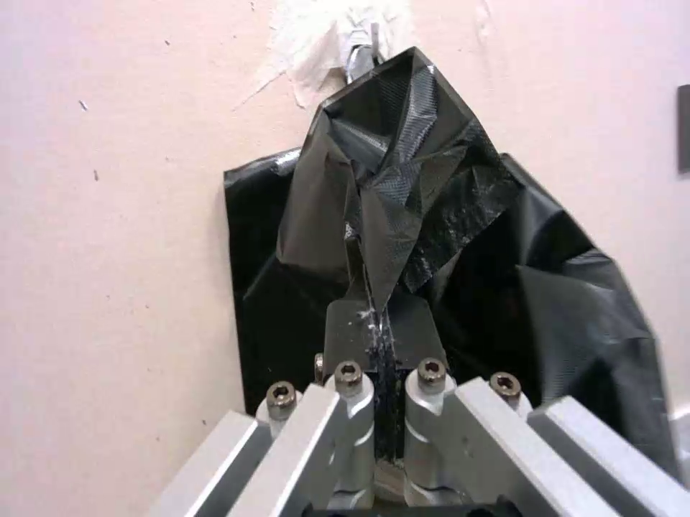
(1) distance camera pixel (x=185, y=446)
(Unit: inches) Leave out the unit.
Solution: 12.8
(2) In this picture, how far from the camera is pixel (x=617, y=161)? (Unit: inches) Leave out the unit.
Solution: 18.0
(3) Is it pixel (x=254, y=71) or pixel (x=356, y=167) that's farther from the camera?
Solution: pixel (x=254, y=71)
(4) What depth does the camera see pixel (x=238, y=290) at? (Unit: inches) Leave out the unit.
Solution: 12.6
